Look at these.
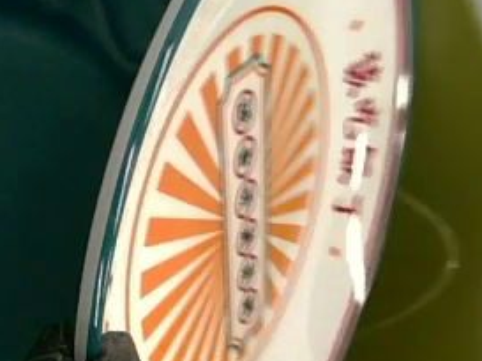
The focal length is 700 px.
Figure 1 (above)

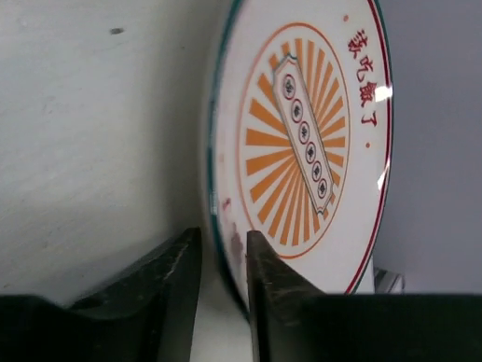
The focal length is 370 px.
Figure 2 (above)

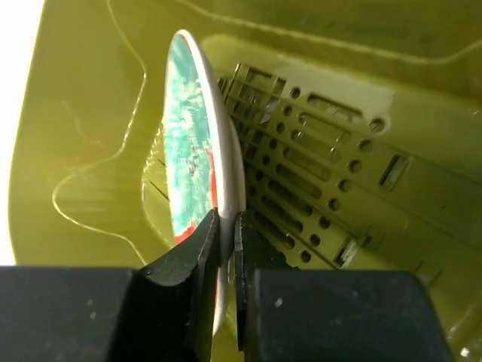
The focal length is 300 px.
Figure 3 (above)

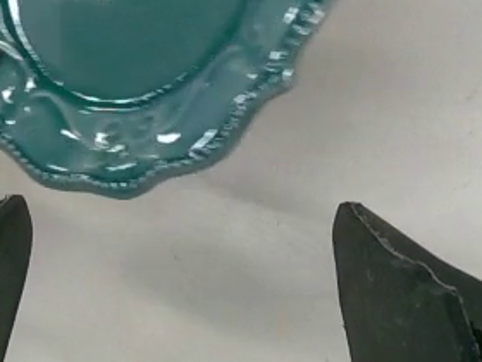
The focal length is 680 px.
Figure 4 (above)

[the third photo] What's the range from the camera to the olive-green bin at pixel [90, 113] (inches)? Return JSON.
{"value_in": 12.6}
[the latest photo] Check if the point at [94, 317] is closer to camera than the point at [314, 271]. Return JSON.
{"value": false}
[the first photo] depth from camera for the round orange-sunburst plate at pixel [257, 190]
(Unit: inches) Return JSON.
{"value_in": 8.7}
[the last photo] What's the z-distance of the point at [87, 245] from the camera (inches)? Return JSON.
{"value_in": 18.9}
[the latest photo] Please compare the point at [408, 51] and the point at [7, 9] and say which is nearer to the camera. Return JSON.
{"value": "point at [7, 9]"}
